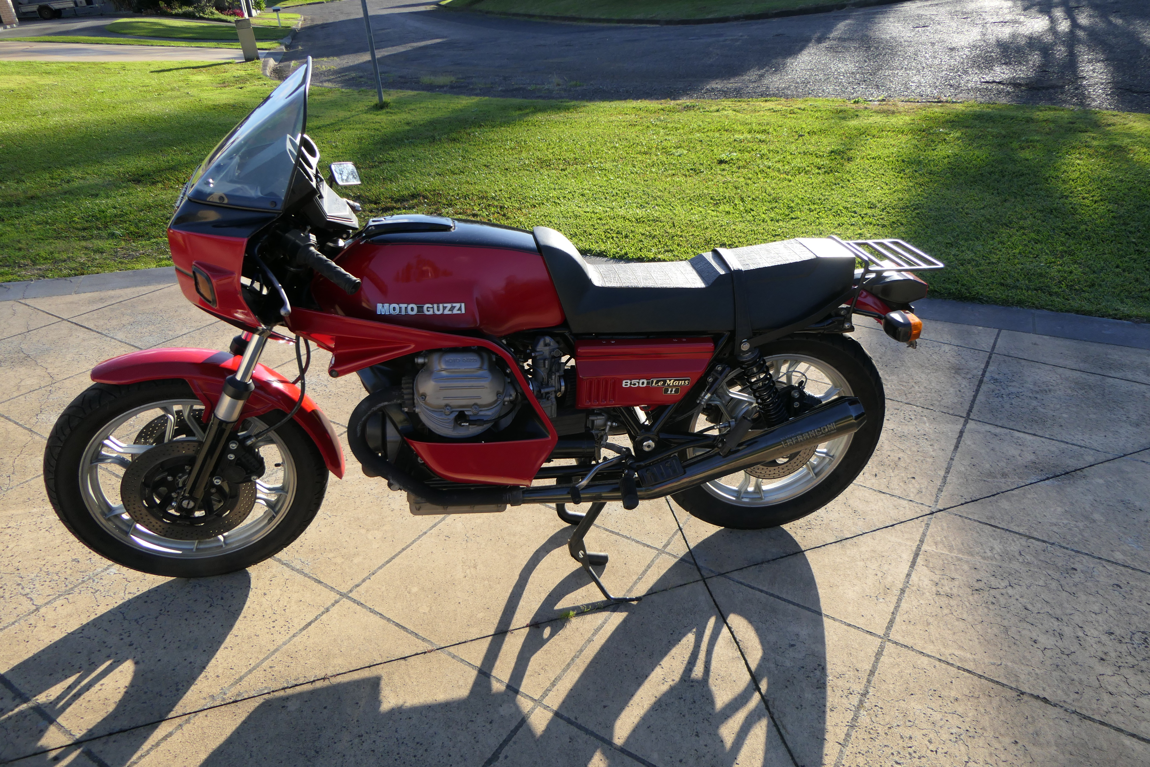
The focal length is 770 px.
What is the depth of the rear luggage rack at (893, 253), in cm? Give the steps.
Edge pixels: (829, 237), (943, 266)
Physical size ≈ 30.0 cm
Size in pixels = √((943 - 829)² + (266 - 237)²) = 118 px
Distance from the camera = focal length · physical size / size in pixels = 770 · 30.0 / 118 = 195.8 cm
